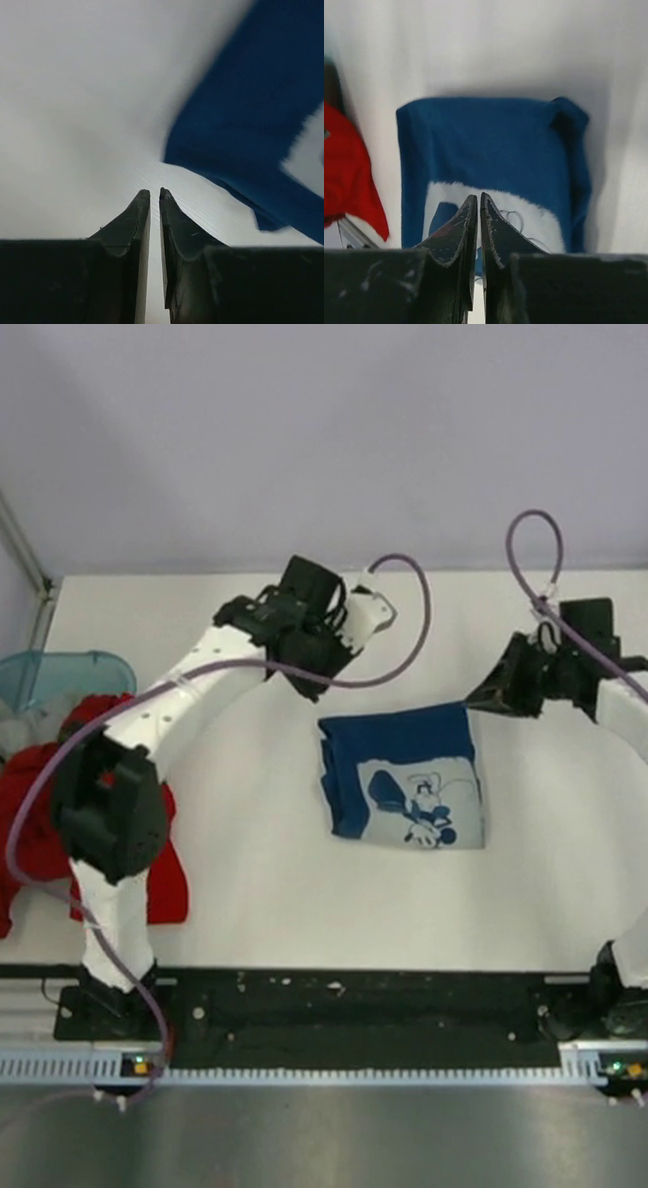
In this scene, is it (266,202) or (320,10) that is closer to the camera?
(320,10)

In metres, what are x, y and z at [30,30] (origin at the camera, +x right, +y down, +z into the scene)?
(-0.129, -0.129, 0.252)

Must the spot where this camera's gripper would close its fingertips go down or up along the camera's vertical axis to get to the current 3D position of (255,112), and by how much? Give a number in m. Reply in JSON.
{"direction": "up", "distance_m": 0.063}

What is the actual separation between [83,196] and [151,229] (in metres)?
0.086

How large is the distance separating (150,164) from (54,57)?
14.4 cm

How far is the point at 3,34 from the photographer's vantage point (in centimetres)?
25.7

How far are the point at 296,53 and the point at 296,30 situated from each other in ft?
0.056

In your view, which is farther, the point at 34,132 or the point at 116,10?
the point at 34,132

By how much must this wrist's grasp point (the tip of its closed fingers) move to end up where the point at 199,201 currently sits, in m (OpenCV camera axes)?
(0.044, 0.022, 0.132)

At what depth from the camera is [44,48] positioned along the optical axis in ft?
0.837

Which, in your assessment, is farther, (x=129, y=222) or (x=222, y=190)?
(x=222, y=190)

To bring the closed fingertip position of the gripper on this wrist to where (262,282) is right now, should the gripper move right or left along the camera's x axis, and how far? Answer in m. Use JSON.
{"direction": "right", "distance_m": 0.016}

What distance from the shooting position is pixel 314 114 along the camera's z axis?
23.2 cm

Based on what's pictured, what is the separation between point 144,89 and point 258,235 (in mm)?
193

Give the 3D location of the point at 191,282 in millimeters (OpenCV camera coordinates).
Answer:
(5, 22, 48)

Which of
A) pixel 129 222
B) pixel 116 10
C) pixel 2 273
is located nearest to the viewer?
pixel 2 273

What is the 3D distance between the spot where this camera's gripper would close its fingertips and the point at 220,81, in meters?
0.140

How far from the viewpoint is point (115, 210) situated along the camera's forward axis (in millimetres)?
299

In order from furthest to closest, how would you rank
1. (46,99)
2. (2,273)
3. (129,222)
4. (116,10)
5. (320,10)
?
(46,99) > (116,10) > (320,10) > (129,222) > (2,273)

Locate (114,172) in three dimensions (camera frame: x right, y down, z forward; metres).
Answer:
(-0.052, 0.011, 0.285)

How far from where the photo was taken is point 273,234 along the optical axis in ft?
0.924

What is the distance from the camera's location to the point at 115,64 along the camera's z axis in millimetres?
250

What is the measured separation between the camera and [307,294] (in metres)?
0.030

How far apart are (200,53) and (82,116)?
0.131 meters

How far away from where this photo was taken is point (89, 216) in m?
0.306

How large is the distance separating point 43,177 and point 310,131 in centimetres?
28.1

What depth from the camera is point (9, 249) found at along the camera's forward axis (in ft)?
0.109
